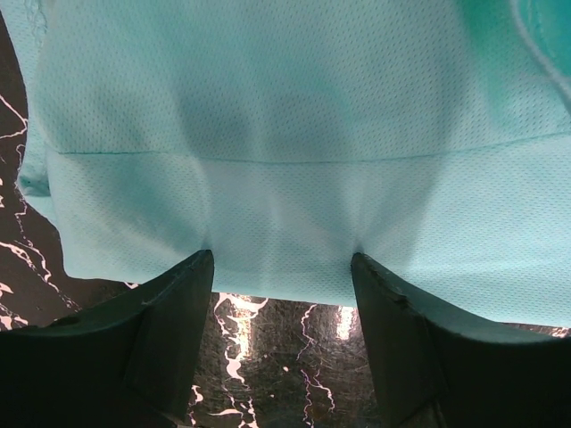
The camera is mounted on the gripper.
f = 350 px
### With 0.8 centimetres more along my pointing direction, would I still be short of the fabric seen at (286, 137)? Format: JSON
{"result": true}

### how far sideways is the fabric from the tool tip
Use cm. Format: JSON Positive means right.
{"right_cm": 0.2}

